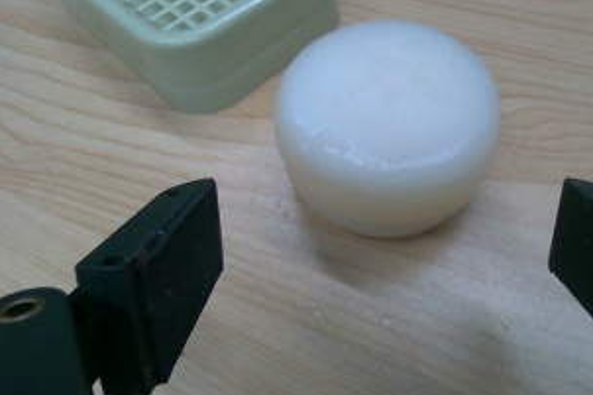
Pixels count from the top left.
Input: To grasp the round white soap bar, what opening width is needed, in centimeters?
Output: roughly 6.1 cm
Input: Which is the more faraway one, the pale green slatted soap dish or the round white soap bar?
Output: the pale green slatted soap dish
